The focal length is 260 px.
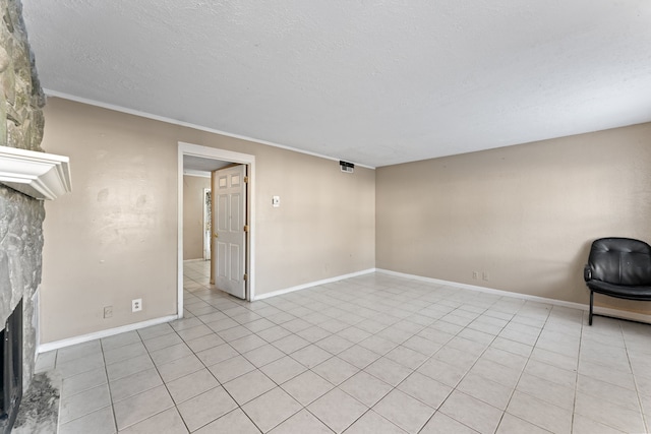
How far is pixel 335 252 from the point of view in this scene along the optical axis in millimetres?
5176

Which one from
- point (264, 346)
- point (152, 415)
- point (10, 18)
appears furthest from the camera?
point (264, 346)

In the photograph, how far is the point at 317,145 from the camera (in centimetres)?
425

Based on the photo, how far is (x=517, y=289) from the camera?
13.5 feet

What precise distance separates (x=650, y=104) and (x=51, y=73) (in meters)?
5.52

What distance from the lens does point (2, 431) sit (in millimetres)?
1293

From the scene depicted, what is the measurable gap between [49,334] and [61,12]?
2656 mm

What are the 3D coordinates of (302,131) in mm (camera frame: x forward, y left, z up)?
(3549, 310, 1158)

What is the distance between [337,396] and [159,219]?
8.71 ft

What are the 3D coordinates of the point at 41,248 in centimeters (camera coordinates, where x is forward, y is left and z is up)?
(226, 245, -27)

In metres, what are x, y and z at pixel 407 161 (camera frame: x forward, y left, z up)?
(5.32, -1.66, 1.14)

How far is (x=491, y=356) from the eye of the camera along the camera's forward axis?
2420 millimetres

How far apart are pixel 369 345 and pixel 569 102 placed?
3141mm

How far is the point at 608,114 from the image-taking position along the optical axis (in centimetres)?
292

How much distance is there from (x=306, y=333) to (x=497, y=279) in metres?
3.37

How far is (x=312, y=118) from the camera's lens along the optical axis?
3068mm

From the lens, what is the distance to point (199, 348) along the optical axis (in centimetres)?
252

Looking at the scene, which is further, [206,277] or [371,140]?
[206,277]

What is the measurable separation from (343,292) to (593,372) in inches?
116

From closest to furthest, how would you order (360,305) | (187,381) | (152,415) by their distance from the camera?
(152,415)
(187,381)
(360,305)

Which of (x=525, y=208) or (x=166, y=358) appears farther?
(x=525, y=208)

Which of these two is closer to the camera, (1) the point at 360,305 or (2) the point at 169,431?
(2) the point at 169,431

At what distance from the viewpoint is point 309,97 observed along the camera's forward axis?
2521 millimetres
